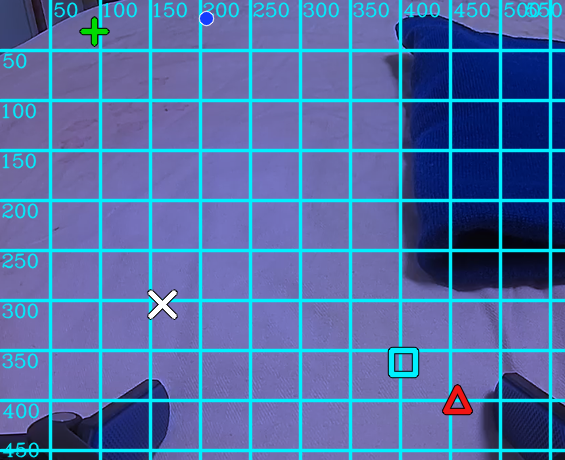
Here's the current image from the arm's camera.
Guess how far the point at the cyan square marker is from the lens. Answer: It's 155 mm away.
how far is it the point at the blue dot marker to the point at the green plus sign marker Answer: approx 170 mm
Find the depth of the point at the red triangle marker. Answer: The camera is 141 mm from the point at the red triangle marker.
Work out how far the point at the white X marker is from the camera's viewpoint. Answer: Close to 188 mm.
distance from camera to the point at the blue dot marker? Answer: Close to 578 mm.
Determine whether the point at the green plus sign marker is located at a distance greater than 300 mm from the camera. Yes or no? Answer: yes
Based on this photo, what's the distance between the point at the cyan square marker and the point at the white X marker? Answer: My estimate is 92 mm.
